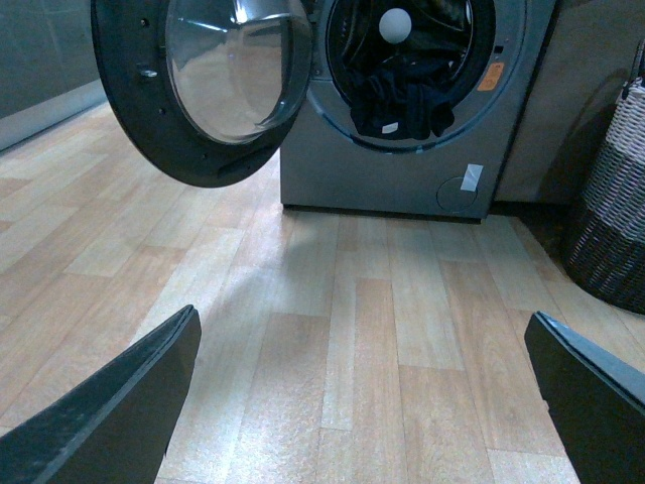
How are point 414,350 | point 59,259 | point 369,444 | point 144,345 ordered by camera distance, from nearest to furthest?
point 144,345, point 369,444, point 414,350, point 59,259

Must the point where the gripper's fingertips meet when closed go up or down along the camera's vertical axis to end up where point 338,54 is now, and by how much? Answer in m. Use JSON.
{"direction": "up", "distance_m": 0.483}

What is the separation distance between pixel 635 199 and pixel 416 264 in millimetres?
491

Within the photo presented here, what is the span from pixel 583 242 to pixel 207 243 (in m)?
0.974

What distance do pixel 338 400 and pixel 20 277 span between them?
2.530 ft

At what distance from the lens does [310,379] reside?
72.4cm

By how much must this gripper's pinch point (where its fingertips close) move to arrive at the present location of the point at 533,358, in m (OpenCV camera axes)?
(0.042, 0.009, -0.003)

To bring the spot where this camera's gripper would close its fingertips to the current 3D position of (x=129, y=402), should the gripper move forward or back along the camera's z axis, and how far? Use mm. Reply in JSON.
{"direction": "back", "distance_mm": 30}

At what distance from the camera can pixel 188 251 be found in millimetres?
1030

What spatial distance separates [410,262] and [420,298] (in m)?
0.140

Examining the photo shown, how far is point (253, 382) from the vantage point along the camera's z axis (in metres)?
0.711

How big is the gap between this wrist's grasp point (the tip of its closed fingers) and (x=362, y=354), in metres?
0.707

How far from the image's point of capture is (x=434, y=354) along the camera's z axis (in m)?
0.789

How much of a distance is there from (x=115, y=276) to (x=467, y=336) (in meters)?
0.796

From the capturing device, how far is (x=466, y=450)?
62.1 cm

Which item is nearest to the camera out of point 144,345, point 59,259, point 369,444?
point 144,345

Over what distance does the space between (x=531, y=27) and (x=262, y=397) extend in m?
0.991

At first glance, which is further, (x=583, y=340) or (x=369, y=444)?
(x=369, y=444)

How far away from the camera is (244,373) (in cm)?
72.7

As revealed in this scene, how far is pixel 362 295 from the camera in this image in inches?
36.35

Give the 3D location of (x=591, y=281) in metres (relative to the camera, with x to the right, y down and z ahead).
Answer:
(0.663, 0.084, 0.982)

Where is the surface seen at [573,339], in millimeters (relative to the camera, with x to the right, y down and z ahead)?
(55, 20, 87)

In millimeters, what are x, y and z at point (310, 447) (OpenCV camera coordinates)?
(-17, 306, 615)

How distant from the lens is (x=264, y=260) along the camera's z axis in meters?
1.019

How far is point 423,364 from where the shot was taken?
766mm

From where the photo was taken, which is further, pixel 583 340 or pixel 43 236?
pixel 43 236

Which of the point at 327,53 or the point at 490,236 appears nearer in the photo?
the point at 327,53
